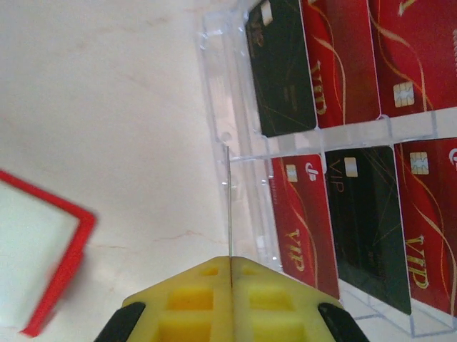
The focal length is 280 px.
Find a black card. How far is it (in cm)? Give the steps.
Position in the image: (360, 177)
Edge pixels: (357, 149), (375, 296)
Span in the image = √((375 − 357)² + (296 − 149)²) = 148 px
True span ≈ 8.5 cm
Depth = focal length × true span / span in the image = 280 × 8.5 / 148 = 16.1 cm
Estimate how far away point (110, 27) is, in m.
0.208
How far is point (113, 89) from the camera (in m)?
0.211
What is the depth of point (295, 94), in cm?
16.1
